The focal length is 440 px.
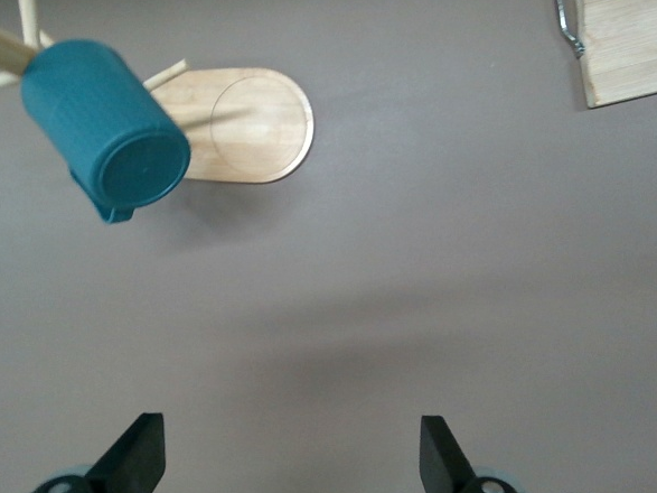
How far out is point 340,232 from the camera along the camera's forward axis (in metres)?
0.547

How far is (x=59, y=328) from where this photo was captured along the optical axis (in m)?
0.574

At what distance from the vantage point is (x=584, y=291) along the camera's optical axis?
0.542 m

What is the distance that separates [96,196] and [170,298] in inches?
11.55

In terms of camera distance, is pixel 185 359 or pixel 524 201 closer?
pixel 524 201

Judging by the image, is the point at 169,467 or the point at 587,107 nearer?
the point at 587,107

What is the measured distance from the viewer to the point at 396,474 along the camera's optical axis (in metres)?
0.573

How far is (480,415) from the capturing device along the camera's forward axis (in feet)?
1.840

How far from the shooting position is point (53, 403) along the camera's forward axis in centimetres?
58.4

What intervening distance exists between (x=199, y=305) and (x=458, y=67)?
43.6cm

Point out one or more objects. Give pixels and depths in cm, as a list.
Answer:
- cup (101, 127): 27.6 cm

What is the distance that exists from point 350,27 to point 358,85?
0.068 meters

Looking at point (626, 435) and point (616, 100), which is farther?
point (626, 435)

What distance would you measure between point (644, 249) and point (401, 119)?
0.338m

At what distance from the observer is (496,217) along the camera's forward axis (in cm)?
53.8

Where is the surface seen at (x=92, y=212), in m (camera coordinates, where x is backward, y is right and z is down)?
(-0.558, -0.308, -0.044)

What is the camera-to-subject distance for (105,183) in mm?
290

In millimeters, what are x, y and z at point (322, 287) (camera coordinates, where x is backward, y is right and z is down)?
(-554, -7, 52)
